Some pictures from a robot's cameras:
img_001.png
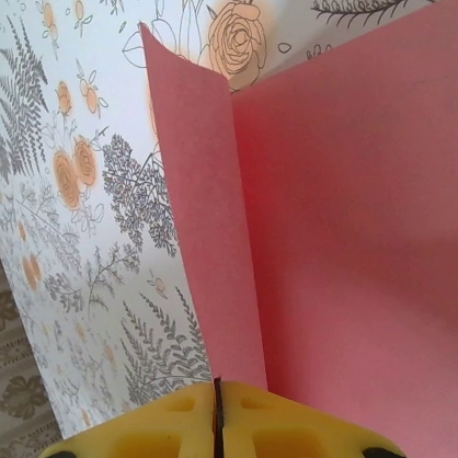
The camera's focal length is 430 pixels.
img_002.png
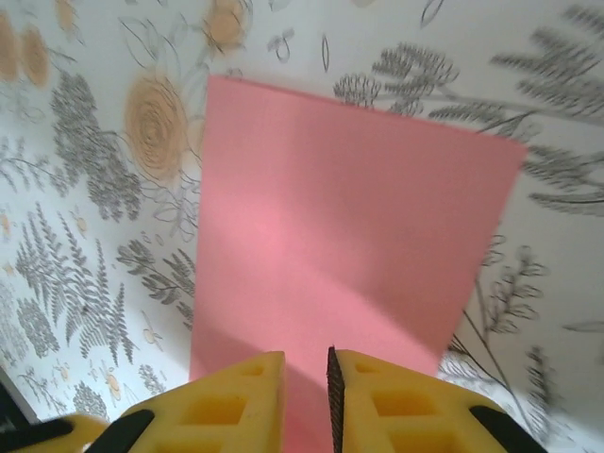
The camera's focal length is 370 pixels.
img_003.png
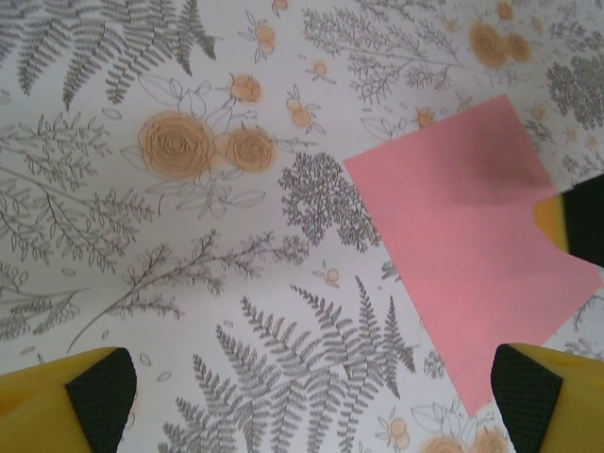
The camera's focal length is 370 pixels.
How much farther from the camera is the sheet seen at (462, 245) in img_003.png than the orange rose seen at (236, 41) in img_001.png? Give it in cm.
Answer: 13.7
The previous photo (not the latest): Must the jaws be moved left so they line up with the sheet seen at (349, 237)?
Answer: Nope.
